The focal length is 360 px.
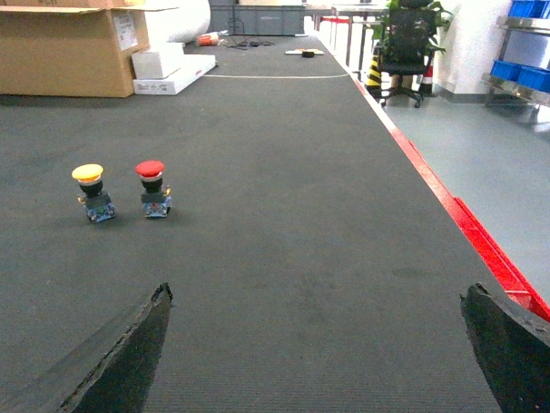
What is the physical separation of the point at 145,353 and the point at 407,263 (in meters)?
0.42

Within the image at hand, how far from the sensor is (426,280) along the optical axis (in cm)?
42.6

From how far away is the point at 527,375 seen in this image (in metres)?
0.08

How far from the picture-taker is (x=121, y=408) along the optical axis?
7.6 centimetres

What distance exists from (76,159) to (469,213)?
0.74 meters

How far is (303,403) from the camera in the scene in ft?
0.99

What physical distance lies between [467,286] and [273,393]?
259 mm

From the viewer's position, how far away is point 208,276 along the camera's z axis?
0.43m

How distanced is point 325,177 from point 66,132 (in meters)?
0.64

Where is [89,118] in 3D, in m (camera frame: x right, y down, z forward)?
(-0.494, -0.235, 0.982)

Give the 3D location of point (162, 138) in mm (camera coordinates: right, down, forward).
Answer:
(-260, -158, 855)

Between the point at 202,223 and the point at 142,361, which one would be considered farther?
the point at 202,223

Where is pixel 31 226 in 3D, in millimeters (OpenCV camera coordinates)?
(-347, 29, 525)

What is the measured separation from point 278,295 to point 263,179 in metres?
0.30

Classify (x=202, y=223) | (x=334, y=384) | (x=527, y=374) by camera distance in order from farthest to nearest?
(x=202, y=223), (x=334, y=384), (x=527, y=374)

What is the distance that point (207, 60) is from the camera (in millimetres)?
1521

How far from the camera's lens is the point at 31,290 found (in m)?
0.41

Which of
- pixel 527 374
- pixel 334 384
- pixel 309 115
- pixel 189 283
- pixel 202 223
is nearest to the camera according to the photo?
pixel 527 374

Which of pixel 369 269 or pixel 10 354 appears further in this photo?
pixel 369 269

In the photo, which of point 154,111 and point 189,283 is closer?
point 189,283

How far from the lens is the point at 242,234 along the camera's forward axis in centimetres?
50.7

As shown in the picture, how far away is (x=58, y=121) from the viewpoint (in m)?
0.96

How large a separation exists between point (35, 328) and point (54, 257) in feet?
0.39
